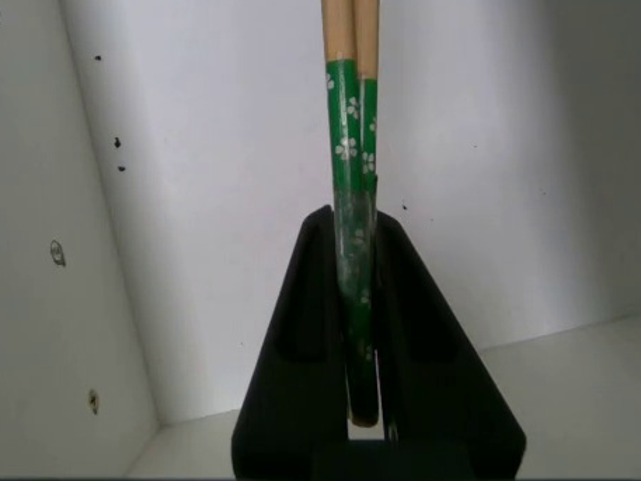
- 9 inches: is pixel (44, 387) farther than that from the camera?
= no
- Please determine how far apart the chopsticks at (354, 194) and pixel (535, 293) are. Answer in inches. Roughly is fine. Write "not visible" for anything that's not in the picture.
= 8
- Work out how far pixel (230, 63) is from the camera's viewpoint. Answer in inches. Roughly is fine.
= 10
